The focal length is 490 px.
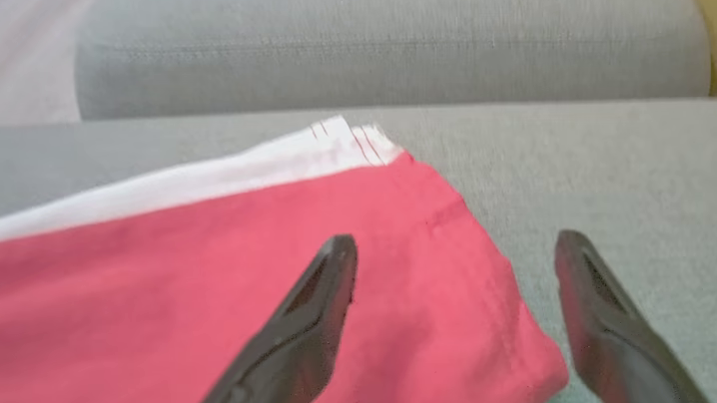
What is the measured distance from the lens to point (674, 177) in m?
0.21

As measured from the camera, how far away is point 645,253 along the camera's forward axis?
17.8 cm

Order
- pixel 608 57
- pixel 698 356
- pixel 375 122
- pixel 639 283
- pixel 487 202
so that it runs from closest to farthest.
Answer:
1. pixel 698 356
2. pixel 639 283
3. pixel 487 202
4. pixel 375 122
5. pixel 608 57

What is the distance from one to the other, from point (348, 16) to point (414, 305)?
11.69 inches

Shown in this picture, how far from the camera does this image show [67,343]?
0.507 ft

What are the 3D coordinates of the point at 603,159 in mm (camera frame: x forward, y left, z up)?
(223, -119, 21)

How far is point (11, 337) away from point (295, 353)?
114mm

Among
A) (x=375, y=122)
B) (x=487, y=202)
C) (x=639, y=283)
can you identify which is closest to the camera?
(x=639, y=283)

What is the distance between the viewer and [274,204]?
0.19 m

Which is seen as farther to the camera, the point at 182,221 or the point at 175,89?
the point at 175,89

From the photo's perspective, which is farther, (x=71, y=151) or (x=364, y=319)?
(x=71, y=151)

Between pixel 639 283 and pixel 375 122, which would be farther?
pixel 375 122

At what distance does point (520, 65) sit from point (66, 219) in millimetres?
309

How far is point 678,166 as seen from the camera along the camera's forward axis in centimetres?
21.4

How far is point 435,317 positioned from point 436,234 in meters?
0.03

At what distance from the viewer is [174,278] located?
171 millimetres

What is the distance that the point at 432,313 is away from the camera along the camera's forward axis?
14.5 centimetres

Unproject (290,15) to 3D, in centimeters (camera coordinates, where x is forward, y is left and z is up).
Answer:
(39.6, 5.1, 14.4)

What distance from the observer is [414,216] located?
178mm

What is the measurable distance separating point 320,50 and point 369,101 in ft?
0.17

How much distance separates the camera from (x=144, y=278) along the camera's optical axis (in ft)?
0.56

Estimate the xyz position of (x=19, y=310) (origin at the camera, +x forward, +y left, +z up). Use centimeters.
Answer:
(16.2, 9.9, -3.2)

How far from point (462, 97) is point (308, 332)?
1.056 feet
